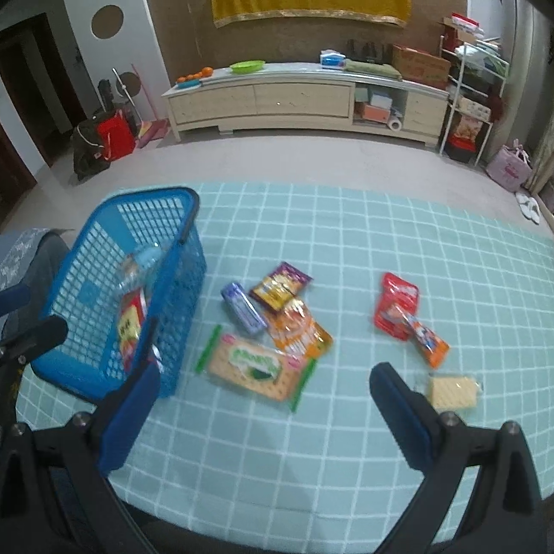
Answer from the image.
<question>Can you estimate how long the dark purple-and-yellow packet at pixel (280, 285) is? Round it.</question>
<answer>3in</answer>
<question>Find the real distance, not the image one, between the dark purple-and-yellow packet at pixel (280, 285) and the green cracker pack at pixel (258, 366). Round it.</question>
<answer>4in</answer>
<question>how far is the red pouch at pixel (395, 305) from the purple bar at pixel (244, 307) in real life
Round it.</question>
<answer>7in</answer>
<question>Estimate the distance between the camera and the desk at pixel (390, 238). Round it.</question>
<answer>15in</answer>
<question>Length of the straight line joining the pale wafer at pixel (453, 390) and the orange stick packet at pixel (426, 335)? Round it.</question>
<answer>3in</answer>
